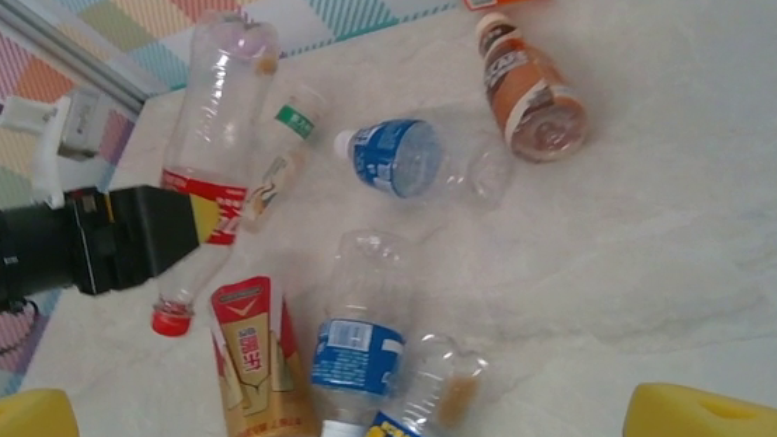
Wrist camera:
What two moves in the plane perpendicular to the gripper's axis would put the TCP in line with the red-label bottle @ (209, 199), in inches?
3.8 inches to the left, 3.8 inches down.
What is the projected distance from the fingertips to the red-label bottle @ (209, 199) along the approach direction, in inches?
11.3 inches.
